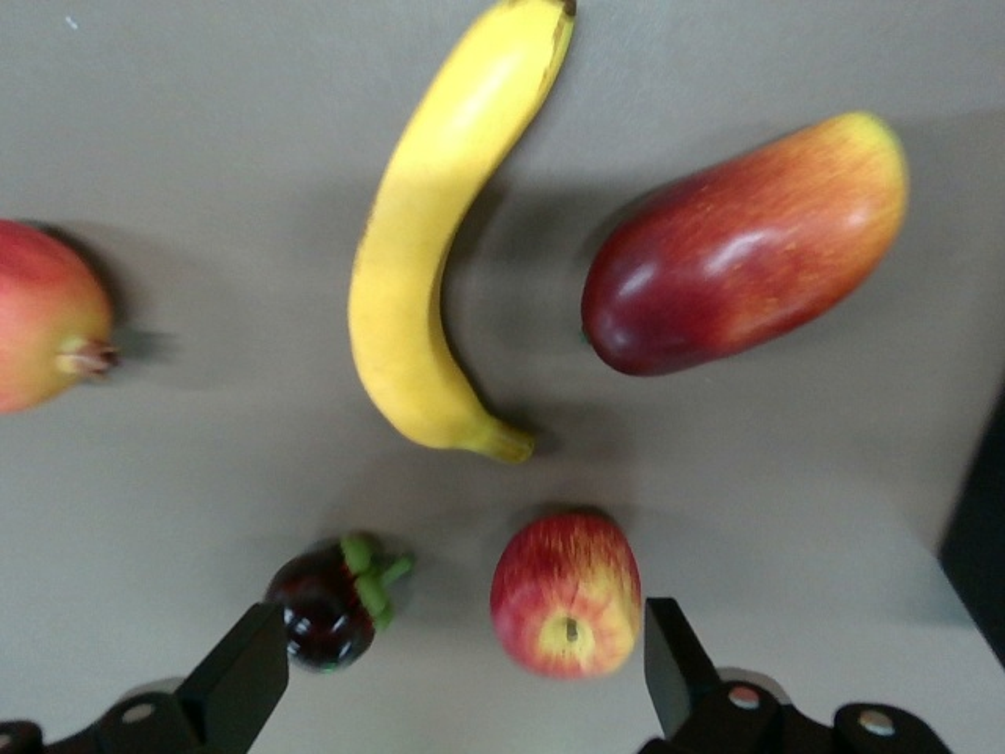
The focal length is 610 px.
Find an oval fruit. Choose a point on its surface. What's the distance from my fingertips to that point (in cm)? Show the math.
Where the fingertips would meet: at (469, 613), depth ≈ 16.4 cm
Oval fruit: at (746, 242), depth ≈ 19.4 cm
Forward = object depth - fingertip depth = 19.4 - 16.4 = 3.0 cm
Right of the fingertips ≈ 8.7 cm
Down from the fingertips ≈ -10.7 cm
Total distance = √(forward² + right² + down²) = √(3.0² + 8.7² + (-10.7)²) = 14.1 cm
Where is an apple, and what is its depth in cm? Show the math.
Position in the image: (569, 592)
Opposite edges: (566, 511), (566, 677)
Span in the image = 677 - 511 = 166 px
Real span ≈ 7.4 cm
Distance from the camera = focal length × real span / span in the image = 610 × 7.4 / 166 = 27.2 cm
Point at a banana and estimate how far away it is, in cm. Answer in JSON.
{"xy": [432, 266], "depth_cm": 22.7}
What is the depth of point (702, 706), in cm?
10.4
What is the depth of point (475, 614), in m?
0.352
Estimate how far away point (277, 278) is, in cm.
27.1
